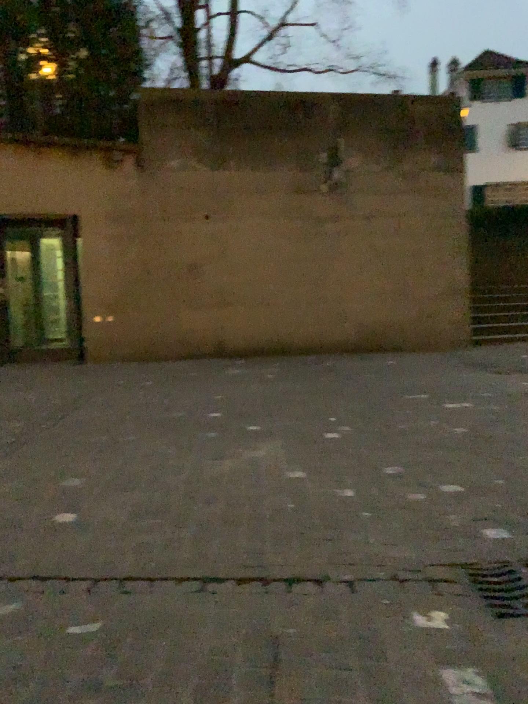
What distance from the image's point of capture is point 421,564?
7.57 ft

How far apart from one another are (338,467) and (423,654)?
176 cm

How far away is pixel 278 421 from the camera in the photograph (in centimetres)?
453

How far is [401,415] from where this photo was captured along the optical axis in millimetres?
4570

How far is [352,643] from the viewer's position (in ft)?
5.78

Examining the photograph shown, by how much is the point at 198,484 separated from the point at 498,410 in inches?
103

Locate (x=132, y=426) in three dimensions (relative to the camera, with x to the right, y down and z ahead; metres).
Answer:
(-0.98, 0.61, 4.39)

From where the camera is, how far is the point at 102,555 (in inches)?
94.1

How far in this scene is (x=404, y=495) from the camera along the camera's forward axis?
9.87 feet

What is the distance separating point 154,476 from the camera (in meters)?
3.34

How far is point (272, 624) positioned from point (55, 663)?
0.66 m

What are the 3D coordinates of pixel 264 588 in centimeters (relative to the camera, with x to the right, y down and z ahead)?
(0, 88, 212)

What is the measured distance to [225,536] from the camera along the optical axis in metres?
2.57

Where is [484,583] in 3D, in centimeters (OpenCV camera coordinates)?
(81, 87, 215)

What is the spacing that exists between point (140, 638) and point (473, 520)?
1614mm

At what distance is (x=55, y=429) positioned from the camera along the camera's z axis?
4.34m

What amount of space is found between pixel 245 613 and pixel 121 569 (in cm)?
59

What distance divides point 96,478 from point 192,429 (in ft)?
3.67
